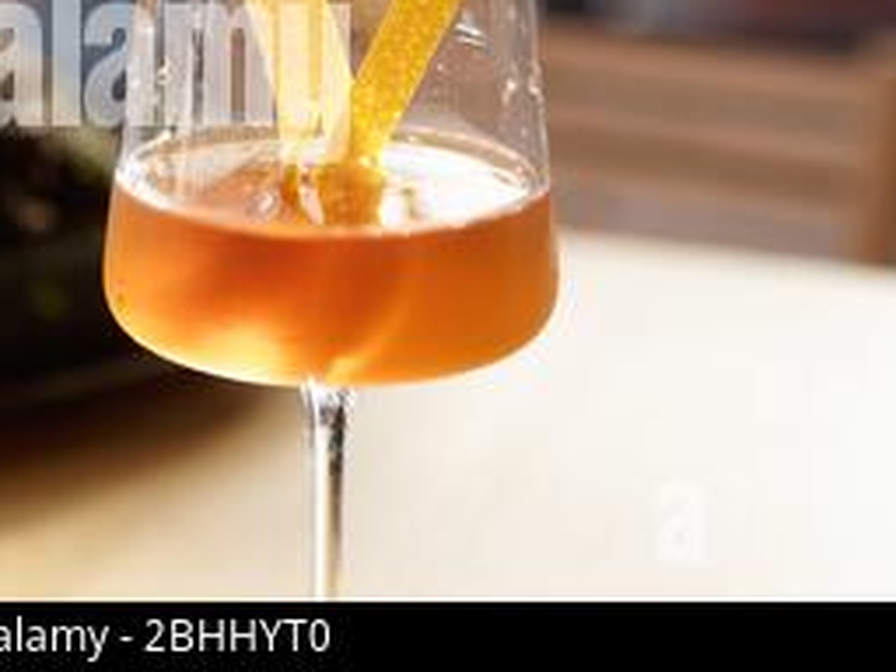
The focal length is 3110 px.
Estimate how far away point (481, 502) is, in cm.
76.1
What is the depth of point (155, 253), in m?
0.63
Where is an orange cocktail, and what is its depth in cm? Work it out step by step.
Pixel: (330, 267)
Opposite edges: (106, 257), (554, 267)
Size in the image = √((554 - 106)² + (267 - 257)²) = 448 px
Physical size ≈ 8.9 cm
Distance = focal length × physical size / size in the image = 3110 × 8.9 / 448 = 61.8 cm
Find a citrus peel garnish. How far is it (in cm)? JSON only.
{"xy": [323, 47], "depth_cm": 61.3}
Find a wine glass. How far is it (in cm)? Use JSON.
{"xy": [330, 89], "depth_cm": 61.6}
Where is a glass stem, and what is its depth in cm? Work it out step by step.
Pixel: (327, 481)
Opposite edges: (323, 386), (330, 600)
Size in the image = √((330 - 323)² + (600 - 386)²) = 214 px
Physical size ≈ 4.4 cm
Distance = focal length × physical size / size in the image = 3110 × 4.4 / 214 = 63.9 cm
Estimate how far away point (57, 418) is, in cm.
81.4
